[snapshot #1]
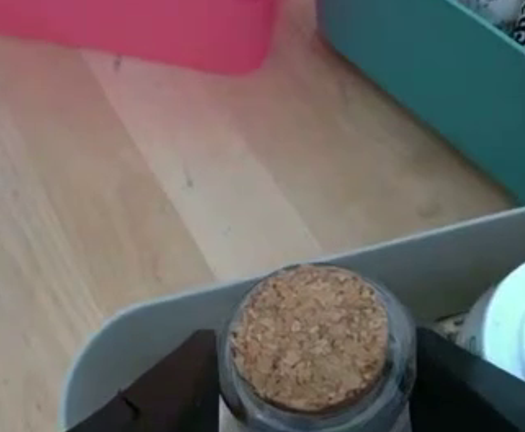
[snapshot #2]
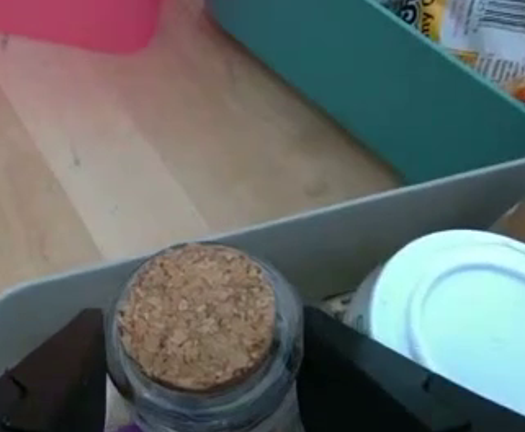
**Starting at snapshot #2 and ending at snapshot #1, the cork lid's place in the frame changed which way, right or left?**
right

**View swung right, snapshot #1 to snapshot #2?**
yes

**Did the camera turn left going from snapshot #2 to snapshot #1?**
yes

